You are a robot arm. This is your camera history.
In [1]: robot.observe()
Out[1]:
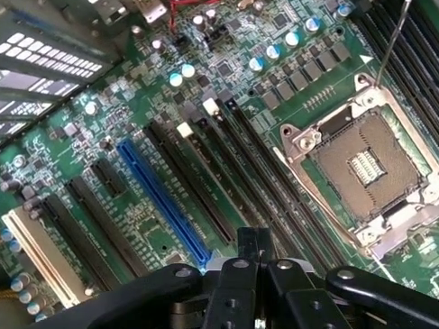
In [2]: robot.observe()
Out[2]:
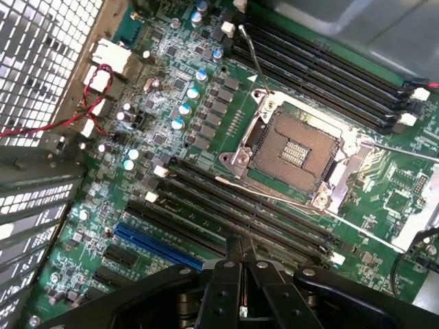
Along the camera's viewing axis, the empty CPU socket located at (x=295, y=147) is 0.213 m out.
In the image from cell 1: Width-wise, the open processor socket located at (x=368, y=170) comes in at 0.076 m.
